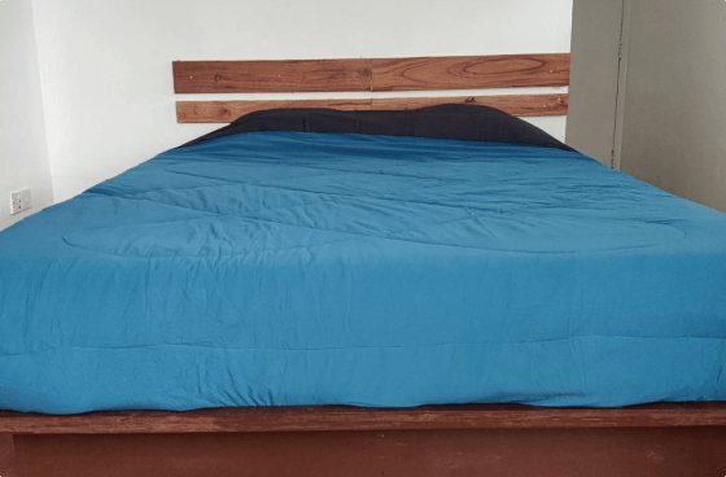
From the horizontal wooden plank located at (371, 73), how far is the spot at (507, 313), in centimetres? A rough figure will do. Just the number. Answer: 197
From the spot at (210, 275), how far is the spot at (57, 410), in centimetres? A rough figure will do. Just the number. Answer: 52
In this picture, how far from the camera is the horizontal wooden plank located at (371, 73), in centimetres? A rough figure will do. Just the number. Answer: 424
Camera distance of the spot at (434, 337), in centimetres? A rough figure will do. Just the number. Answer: 251
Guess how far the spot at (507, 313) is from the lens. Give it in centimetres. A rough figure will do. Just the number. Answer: 251
